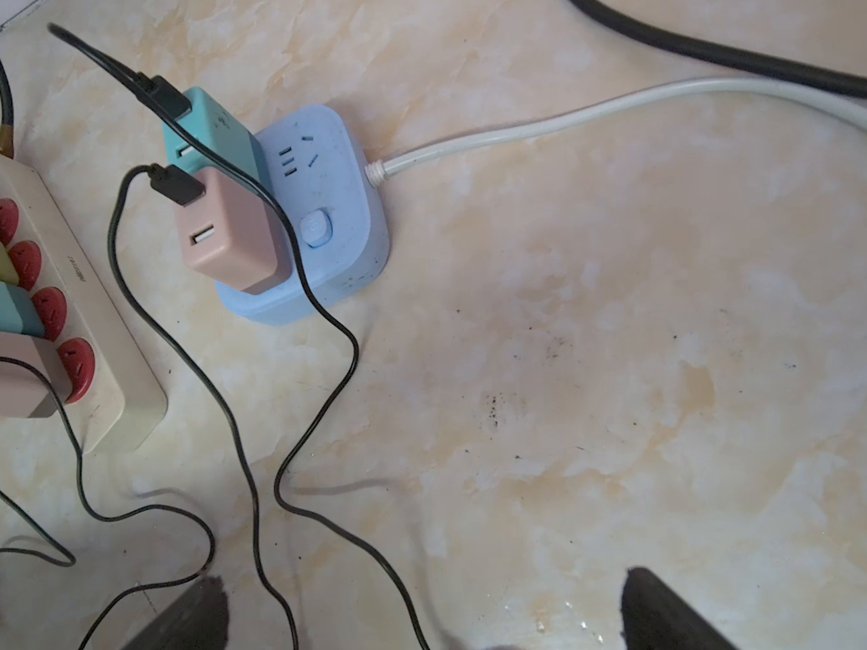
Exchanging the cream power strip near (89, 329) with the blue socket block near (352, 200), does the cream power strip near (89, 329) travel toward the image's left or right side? right
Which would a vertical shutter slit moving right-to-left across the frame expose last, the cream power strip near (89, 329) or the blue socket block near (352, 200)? the cream power strip
